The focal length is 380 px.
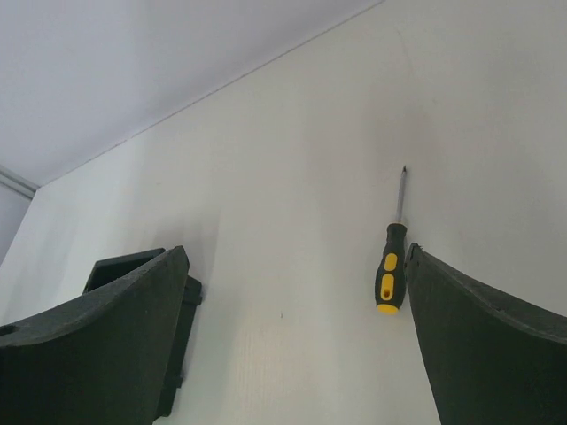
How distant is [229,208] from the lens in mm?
490

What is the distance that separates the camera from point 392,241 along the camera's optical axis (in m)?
0.330

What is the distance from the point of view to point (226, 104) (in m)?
0.629

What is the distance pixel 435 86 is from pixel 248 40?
375 millimetres

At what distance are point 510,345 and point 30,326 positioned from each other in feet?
0.317

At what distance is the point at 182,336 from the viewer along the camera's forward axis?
41.2 centimetres

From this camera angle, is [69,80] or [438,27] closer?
[438,27]

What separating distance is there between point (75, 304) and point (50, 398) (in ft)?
0.094

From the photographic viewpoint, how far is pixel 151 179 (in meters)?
0.632

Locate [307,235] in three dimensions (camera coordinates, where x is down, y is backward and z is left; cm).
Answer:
(2.4, -39.9, -2.6)

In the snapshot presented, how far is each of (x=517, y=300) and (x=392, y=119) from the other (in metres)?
0.354

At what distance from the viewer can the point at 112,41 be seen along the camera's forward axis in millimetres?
669

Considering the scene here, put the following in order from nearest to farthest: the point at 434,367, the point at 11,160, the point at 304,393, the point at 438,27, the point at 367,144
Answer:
the point at 434,367
the point at 304,393
the point at 367,144
the point at 438,27
the point at 11,160

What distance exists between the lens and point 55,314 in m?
0.087

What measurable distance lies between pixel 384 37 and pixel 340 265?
12.71 inches

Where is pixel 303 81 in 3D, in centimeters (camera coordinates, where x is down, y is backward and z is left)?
(-18.6, -54.3, -2.9)

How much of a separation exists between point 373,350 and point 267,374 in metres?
0.102

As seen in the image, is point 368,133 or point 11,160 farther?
point 11,160

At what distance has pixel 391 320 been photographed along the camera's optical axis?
308mm

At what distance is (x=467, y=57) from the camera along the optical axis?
1.332 ft

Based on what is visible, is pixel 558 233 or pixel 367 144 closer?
pixel 558 233

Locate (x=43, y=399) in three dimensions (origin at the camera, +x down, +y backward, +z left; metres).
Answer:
(0.033, -0.067, 0.042)

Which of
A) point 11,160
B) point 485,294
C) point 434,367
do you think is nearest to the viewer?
point 485,294
